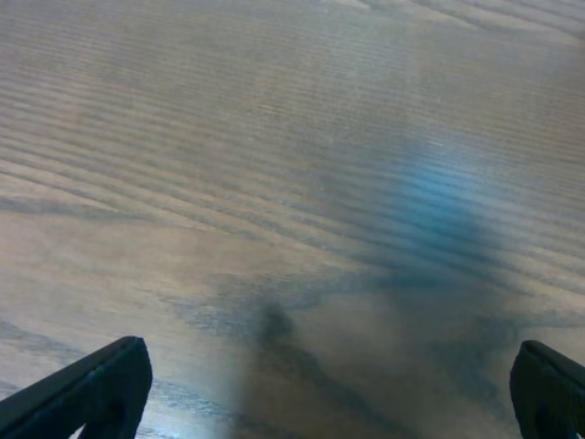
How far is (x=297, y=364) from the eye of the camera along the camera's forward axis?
6.66 inches

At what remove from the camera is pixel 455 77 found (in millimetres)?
235

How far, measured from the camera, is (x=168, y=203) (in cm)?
20.5

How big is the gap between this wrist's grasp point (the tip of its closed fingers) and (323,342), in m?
0.080

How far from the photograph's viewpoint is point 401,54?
24.4cm

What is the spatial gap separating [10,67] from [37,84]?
0.076 feet

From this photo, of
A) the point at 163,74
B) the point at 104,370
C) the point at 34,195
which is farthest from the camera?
the point at 163,74

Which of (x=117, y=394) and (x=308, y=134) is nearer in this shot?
(x=117, y=394)

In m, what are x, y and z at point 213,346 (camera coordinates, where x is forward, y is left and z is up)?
(0.174, 0.033, -0.055)

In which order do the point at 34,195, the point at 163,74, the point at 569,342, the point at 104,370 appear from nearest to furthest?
the point at 104,370
the point at 569,342
the point at 34,195
the point at 163,74

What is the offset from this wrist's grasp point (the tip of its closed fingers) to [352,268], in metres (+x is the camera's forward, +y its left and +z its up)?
(0.091, -0.021, 0.010)

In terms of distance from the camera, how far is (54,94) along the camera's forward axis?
239 millimetres

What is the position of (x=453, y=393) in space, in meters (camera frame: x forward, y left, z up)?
(0.160, -0.068, -0.073)

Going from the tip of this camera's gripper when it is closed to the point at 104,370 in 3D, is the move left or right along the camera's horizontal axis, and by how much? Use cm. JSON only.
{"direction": "left", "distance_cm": 4.4}

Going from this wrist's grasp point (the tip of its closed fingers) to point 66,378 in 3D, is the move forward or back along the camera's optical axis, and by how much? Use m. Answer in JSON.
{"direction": "back", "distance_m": 0.021}

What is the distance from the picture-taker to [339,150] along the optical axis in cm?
21.5

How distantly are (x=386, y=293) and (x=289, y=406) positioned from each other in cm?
6.4

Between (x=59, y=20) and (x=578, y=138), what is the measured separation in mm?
328

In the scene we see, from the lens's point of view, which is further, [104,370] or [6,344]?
[6,344]

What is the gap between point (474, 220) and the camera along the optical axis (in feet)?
0.635

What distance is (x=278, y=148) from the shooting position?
21.7cm

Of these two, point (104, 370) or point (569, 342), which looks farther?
point (569, 342)

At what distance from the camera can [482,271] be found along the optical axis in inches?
7.17

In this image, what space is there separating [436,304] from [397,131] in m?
0.099

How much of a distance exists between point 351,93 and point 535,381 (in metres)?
0.187

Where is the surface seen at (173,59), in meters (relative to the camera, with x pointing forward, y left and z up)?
(0.248, 0.072, 0.098)

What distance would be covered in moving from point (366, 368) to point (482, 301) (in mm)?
62
